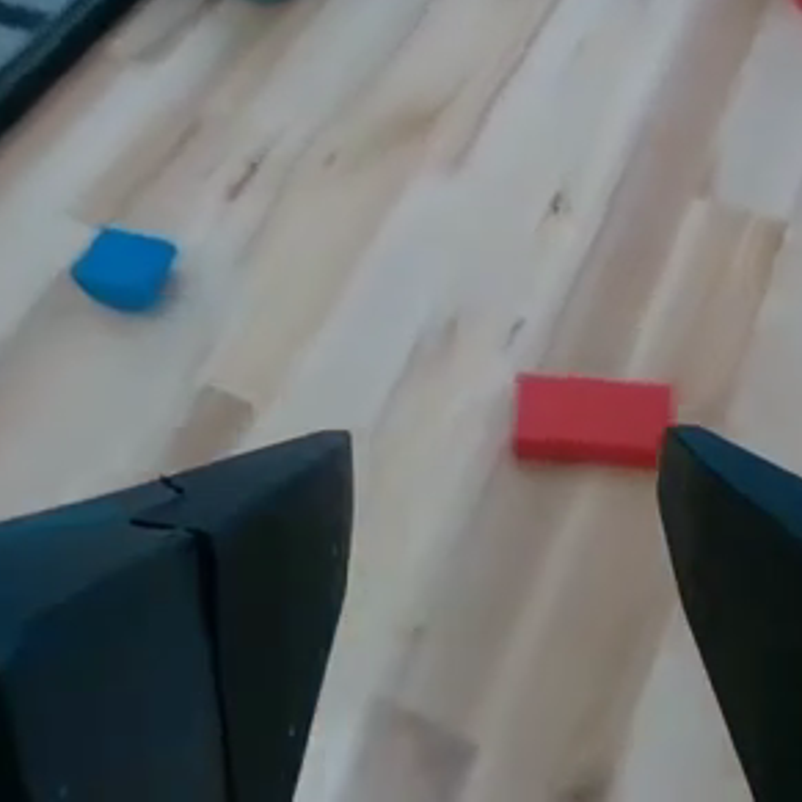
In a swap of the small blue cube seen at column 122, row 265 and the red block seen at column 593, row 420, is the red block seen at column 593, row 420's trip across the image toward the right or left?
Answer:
left
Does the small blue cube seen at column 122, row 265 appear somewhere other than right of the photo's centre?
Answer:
yes
